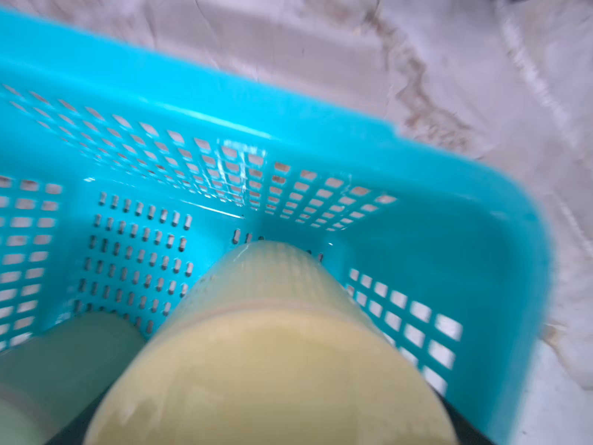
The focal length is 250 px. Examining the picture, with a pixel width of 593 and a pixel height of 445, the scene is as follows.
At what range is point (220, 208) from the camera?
0.17 metres

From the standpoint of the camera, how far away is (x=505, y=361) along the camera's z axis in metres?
0.09

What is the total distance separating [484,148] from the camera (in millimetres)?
201

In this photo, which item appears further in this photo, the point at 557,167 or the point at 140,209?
the point at 557,167

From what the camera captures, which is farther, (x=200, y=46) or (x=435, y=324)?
(x=200, y=46)

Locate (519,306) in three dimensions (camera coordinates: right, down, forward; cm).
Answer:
(7.2, 2.5, 8.9)

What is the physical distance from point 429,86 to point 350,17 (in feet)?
0.24

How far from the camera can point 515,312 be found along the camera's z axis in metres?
0.09

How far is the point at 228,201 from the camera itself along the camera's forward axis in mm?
163

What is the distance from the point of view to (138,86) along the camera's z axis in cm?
7.2

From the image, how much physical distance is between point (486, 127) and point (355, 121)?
175mm

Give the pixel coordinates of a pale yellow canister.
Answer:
(267, 347)

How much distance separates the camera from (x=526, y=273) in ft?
0.29

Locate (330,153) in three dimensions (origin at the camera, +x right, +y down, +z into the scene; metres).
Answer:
(0.010, -0.020, 0.080)

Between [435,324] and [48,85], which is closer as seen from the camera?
[48,85]

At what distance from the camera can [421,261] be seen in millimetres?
123

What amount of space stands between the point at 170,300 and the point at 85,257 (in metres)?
0.07

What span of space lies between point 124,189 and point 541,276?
217 mm
